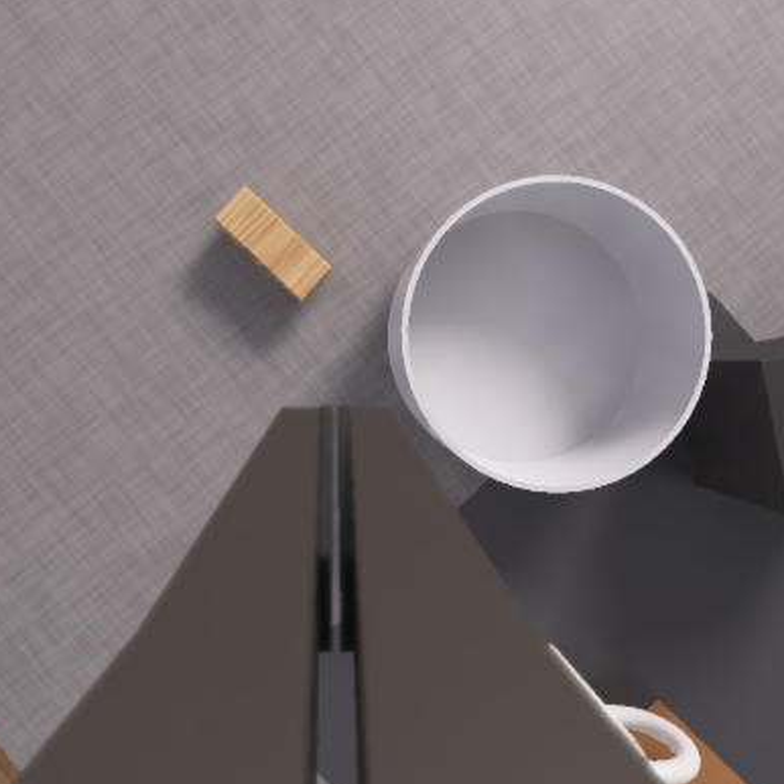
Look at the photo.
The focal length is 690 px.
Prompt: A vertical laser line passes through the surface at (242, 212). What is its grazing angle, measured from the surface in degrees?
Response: 90

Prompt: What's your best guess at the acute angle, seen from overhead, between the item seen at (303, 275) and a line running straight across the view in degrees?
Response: 43

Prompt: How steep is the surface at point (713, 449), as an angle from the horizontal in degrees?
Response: 90

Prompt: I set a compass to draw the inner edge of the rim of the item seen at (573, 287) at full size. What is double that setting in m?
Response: 0.138

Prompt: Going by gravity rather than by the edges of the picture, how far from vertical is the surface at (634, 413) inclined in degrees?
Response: 2

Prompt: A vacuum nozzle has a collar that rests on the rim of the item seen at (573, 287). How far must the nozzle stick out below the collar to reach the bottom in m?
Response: 0.058

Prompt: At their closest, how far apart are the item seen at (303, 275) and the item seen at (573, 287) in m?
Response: 0.035

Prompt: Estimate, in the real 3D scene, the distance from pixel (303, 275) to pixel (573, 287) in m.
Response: 0.146

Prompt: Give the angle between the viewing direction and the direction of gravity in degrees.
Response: 8

